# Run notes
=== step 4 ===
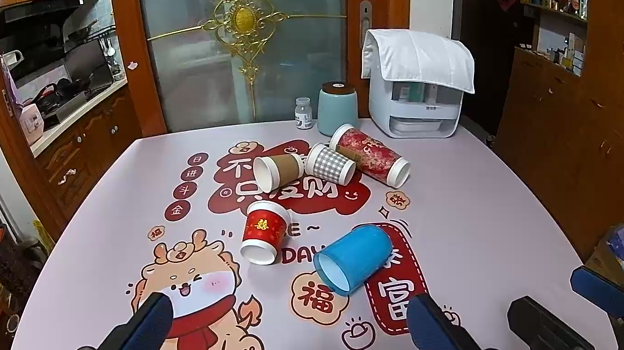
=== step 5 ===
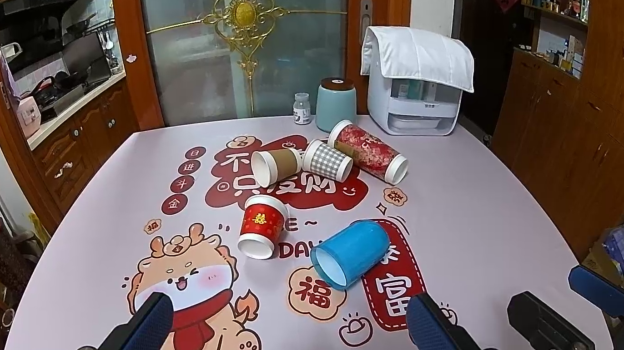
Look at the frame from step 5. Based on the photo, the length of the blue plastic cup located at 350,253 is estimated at 11.5 centimetres.
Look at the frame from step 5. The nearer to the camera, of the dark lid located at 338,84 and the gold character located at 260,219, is the gold character.
